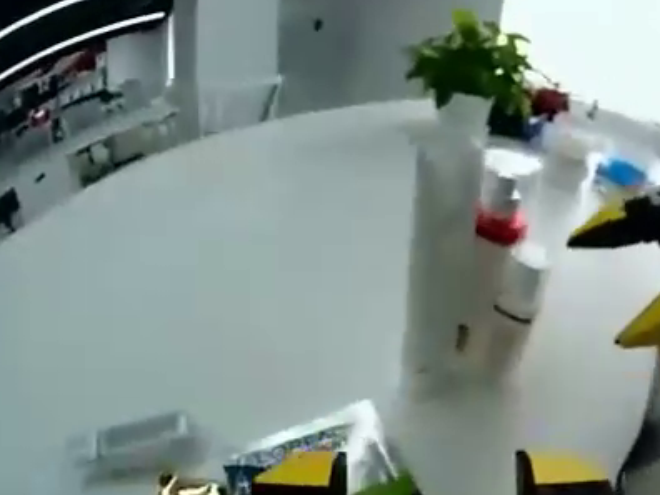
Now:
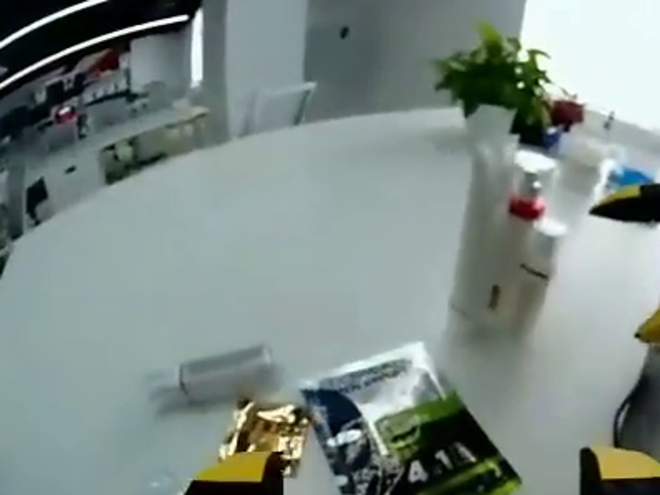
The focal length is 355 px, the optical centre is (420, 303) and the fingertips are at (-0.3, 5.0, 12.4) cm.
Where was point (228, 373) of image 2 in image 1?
[146, 445]
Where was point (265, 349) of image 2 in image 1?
[183, 417]
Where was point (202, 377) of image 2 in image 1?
[120, 449]
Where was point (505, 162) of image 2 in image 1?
[470, 165]
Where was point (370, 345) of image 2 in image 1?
[311, 408]
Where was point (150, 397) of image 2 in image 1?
[75, 465]
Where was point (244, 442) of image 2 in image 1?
out of view
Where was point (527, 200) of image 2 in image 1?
[501, 217]
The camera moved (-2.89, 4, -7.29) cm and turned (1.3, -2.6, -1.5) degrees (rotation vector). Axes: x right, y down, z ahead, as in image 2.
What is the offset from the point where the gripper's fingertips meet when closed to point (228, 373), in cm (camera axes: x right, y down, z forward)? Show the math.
Match in image 1: (146, 445)
Lens distortion: too large to triangulate
Depth ~ 24.7 cm
Right of the camera ~ -15.3 cm
Down from the camera ~ 5.6 cm
Offset = (right, down, depth) - fingertips = (-15.3, 5.6, 24.7) - (-0.3, 5.0, 12.4) = (-15.0, 0.6, 12.3) cm
Would closing now pinch that exact spot? no
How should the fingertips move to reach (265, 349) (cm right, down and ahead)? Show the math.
Match in image 1: (183, 417)
Lens distortion: too large to triangulate
Depth ~ 26.9 cm
Right of the camera ~ -12.7 cm
Down from the camera ~ 3.8 cm
Offset = (right, down, depth) - fingertips = (-12.7, 3.8, 26.9) - (-0.3, 5.0, 12.4) = (-12.4, -1.2, 14.5) cm
Would closing now pinch that exact spot? no
